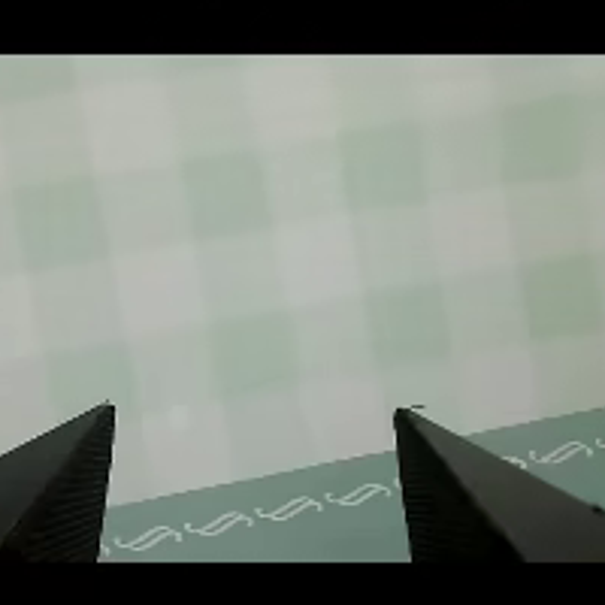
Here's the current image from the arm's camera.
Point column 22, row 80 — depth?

33.6 cm.

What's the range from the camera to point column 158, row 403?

34.6 cm.

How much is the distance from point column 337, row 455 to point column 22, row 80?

23.4 cm.

